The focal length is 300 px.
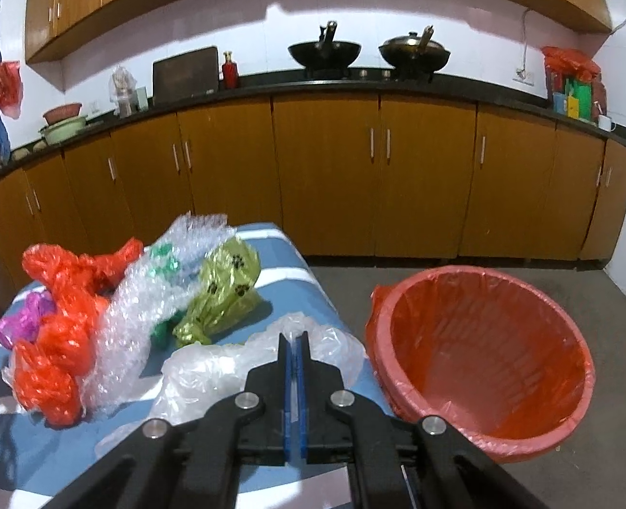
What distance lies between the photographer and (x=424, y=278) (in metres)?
0.37

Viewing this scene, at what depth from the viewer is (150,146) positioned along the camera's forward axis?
3.430 ft

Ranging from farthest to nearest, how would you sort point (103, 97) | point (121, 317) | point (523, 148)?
point (103, 97) → point (523, 148) → point (121, 317)

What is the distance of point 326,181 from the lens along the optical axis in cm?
109.2

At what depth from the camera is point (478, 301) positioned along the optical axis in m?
0.39

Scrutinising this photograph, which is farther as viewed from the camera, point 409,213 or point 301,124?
point 409,213

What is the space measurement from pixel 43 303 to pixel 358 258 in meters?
1.20

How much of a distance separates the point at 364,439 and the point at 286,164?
1.08m

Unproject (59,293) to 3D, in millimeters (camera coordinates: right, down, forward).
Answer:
(-306, 44, 257)

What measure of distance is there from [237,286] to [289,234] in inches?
37.25

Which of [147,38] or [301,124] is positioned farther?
[147,38]

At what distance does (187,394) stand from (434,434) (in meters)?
0.11

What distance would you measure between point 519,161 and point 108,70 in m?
2.36

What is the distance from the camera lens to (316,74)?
112.0 cm

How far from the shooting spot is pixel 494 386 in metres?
0.38

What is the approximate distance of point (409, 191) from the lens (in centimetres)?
108.3

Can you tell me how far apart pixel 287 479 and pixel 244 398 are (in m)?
0.14

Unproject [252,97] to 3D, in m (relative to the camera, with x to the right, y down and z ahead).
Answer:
(-0.208, -0.570, 0.944)

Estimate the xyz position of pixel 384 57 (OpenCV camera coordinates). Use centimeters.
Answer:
(33.3, -87.4, 107.7)

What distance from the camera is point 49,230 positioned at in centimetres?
102.6

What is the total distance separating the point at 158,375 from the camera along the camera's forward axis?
242 millimetres

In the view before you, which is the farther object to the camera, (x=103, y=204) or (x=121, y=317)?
(x=103, y=204)

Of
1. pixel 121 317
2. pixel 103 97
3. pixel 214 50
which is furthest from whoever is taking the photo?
pixel 103 97
